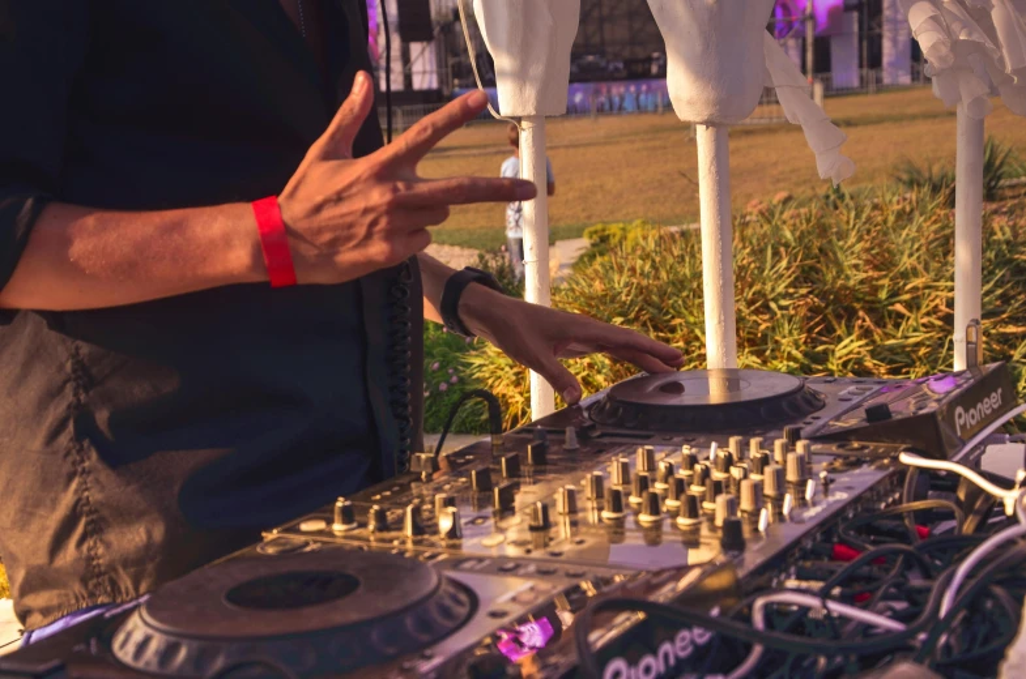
From end to end, how long is the turntable platter at (293,615)?
1) 0.10 metres
2) 0.20 metres
Answer: 2
Which is farther away in this picture, the turntable platter at (293,615) or the red wristband?
1) the red wristband
2) the turntable platter
Answer: 1
I'm about to grab the red wristband. How wide is it?
1) 0.04 metres
2) 0.02 metres
3) 0.20 metres
4) 0.09 metres
Answer: 2
